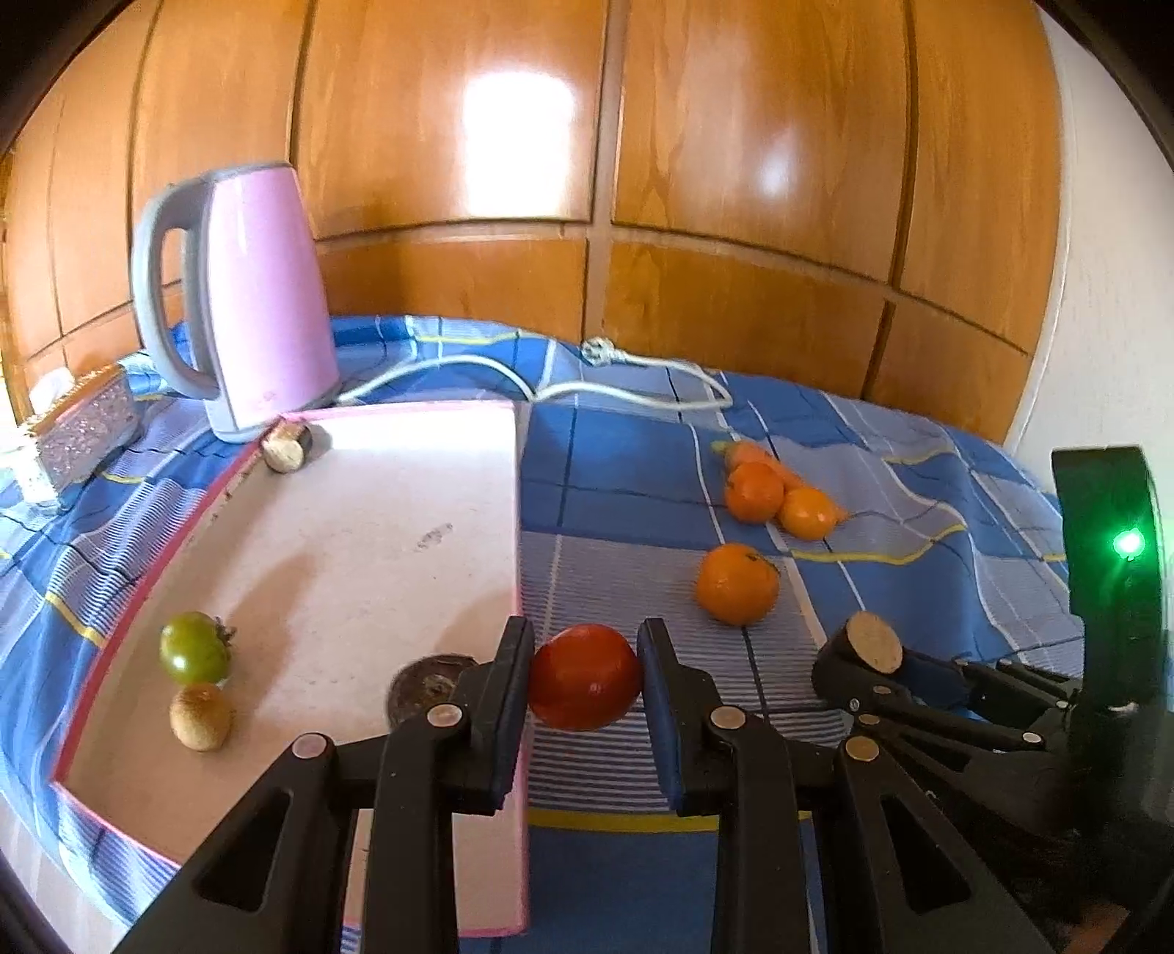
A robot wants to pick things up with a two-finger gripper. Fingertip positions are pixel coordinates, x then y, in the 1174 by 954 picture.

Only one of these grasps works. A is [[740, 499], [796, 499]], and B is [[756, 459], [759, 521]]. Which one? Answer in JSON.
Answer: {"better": "B", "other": "too_narrow"}

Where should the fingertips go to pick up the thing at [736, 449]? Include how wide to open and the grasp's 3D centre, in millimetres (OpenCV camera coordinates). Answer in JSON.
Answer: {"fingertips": [[716, 484], [840, 518]], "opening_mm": 90, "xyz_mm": [129, -6, 275]}

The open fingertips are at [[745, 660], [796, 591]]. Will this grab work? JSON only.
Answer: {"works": false, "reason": "slips"}

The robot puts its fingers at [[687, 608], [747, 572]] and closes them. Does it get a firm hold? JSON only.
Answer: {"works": true}

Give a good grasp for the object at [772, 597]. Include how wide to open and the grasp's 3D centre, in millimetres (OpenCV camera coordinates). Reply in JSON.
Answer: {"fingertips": [[663, 569], [801, 625]], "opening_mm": 74, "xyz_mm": [72, 42, 206]}

